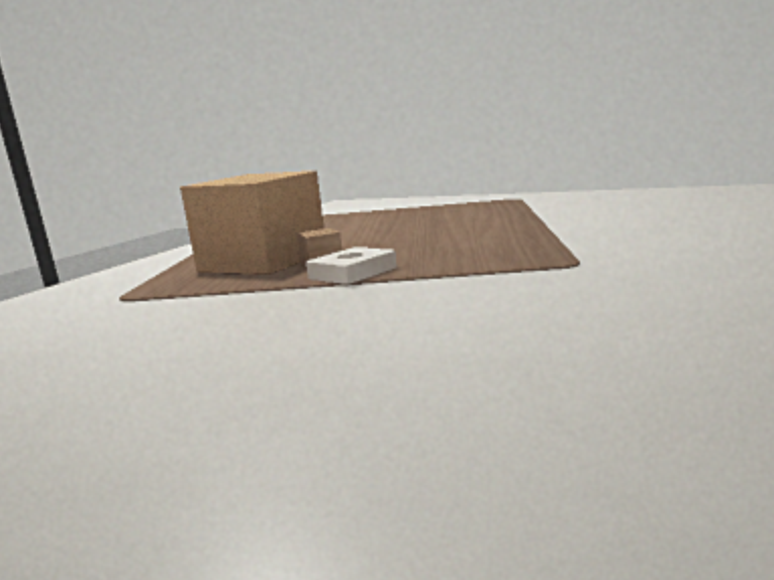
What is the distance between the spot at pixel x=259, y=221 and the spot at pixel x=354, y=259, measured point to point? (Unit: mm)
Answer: 100 mm
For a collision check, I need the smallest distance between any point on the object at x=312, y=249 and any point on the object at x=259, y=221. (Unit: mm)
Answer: 11 mm
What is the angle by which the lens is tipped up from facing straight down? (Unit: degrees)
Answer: 76 degrees
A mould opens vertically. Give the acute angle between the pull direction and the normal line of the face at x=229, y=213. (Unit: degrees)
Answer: 90 degrees
